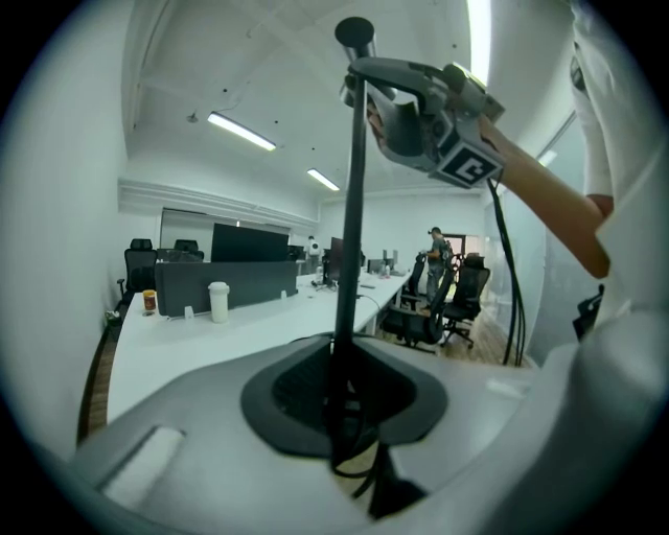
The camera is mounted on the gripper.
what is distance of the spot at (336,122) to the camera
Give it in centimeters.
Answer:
254
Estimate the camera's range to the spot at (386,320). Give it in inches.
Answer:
62
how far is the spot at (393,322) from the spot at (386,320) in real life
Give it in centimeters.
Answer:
8
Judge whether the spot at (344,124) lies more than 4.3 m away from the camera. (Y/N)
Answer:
N
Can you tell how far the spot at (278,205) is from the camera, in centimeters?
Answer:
476
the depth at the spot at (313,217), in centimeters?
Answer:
642
